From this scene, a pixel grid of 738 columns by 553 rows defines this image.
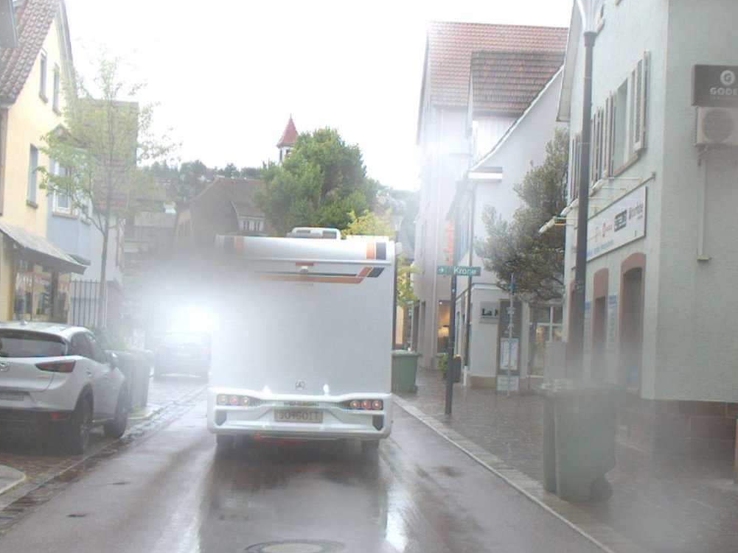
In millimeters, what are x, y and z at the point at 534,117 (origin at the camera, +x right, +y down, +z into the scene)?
(5119, -4681, 37135)

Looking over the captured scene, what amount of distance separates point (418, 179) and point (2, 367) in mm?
50677

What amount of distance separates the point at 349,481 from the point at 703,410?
544 centimetres

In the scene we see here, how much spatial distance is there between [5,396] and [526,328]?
971 inches

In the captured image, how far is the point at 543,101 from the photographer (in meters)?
37.1

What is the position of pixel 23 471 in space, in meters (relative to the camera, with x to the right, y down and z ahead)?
(-3.58, 1.92, 12.17)

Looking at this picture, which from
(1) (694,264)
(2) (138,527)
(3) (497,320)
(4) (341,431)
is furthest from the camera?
(3) (497,320)

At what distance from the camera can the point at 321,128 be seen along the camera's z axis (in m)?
58.4

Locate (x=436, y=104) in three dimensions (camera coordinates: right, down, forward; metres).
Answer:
(3.04, -7.43, 54.24)

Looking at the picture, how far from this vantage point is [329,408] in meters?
14.0

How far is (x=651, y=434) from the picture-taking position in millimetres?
16697

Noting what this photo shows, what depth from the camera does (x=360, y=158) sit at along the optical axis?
5525cm

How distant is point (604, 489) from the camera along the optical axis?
1126cm

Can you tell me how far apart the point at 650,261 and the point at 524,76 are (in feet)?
85.4

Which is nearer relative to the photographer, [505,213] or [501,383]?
[501,383]

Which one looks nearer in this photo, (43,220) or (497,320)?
(43,220)

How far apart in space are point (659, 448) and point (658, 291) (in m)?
2.10

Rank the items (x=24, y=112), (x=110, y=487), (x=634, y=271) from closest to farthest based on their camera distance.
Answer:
(x=110, y=487), (x=634, y=271), (x=24, y=112)

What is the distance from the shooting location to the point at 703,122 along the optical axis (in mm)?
16261

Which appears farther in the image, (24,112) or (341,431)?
(24,112)

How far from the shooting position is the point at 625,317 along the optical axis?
19009 mm

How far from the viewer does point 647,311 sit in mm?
17370

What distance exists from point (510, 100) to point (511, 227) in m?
10.0
